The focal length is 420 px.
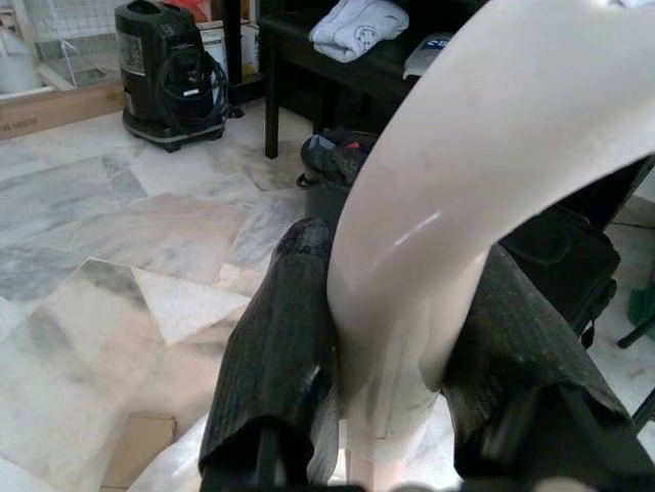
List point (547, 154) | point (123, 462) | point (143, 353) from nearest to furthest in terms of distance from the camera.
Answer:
point (547, 154) → point (123, 462) → point (143, 353)

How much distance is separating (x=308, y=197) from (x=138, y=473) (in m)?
0.673

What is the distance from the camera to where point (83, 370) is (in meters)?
0.842

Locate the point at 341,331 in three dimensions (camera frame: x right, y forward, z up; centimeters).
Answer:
(0.2, 6.3, -1.4)

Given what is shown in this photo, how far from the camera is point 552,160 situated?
69 millimetres

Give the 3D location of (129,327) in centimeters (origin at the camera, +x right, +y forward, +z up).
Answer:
(-44.8, 92.3, -19.5)

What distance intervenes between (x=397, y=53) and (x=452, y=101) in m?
1.067

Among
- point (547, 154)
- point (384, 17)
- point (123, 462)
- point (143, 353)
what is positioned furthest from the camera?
point (384, 17)

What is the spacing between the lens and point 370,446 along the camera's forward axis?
8.6 centimetres

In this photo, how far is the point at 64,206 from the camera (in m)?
1.195

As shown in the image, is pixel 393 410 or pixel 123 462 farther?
pixel 123 462

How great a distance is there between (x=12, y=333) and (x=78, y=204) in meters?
0.451

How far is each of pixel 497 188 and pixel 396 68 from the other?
3.314 feet

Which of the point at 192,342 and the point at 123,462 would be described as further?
the point at 192,342

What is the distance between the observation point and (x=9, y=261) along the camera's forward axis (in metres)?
1.022

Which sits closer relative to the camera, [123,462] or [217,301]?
[123,462]

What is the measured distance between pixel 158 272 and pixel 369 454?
1060mm

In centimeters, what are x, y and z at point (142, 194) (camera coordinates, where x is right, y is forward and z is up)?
(-57.8, 127.9, 14.3)

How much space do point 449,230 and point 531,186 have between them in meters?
0.016

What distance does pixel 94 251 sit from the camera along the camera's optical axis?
42.47 inches

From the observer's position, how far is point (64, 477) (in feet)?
2.313

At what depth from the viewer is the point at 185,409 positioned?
31.82 inches

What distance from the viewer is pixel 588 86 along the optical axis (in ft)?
0.194
